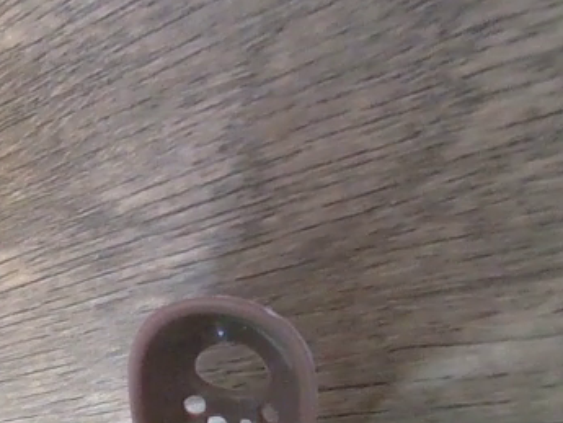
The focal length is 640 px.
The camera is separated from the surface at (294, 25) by 8.1 centimeters.
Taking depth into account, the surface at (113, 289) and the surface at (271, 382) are 3.0 centimeters apart.
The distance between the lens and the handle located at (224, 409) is 8.9 centimeters.
